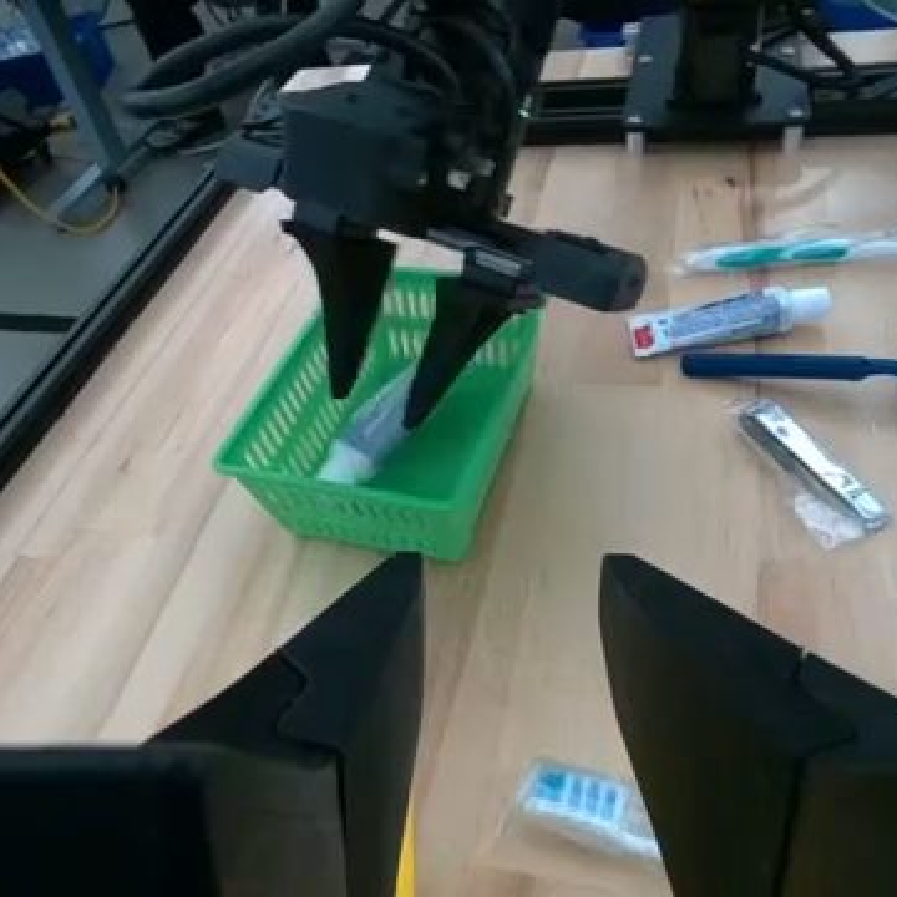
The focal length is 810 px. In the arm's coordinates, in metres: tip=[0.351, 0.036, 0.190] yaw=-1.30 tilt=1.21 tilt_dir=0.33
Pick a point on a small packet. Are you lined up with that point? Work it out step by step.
Small packet: at (581, 803)
Where the gripper would land if it went straight down: below the image
Gap right in the image ≈ 0.010 m
Gap up in the image ≈ 0.054 m
Image right, in the arm's axes = (cos(yaw), sin(yaw)) = (cos(-1.30), sin(-1.30)) = (0.267, -0.964)
Image up, in the arm's axes = (-sin(yaw), cos(yaw)) = (0.964, 0.267)
Move = gap right * image right + gap up * image up = 0.010 * (0.267, -0.964) + 0.054 * (0.964, 0.267) = (0.055, 0.005) m
Target = tip + move = (0.351, 0.036) + (0.055, 0.005) = (0.406, 0.041) m
Distance to move = sqrt(0.055^2 + 0.005^2) = 0.055 m
Lined up (within 0.02 m)? 0.055 >= 0.02, so no
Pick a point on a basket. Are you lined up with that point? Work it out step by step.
Basket: at (384, 462)
Where the gripper would land if it went straight down: below the image
Gap right in the image ≈ -0.065 m
Gap up in the image ≈ 0.229 m
Image right, in the arm's axes = (cos(yaw), sin(yaw)) = (cos(-1.30), sin(-1.30)) = (0.267, -0.964)
Image up, in the arm's axes = (-sin(yaw), cos(yaw)) = (0.964, 0.267)
Move = gap right * image right + gap up * image up = -0.065 * (0.267, -0.964) + 0.229 * (0.964, 0.267) = (0.203, 0.124) m
Target = tip + move = (0.351, 0.036) + (0.203, 0.124) = (0.554, 0.160) m
Distance to move = sqrt(0.203^2 + 0.124^2) = 0.238 m
Lined up (within 0.02 m)? 0.238 >= 0.02, so no
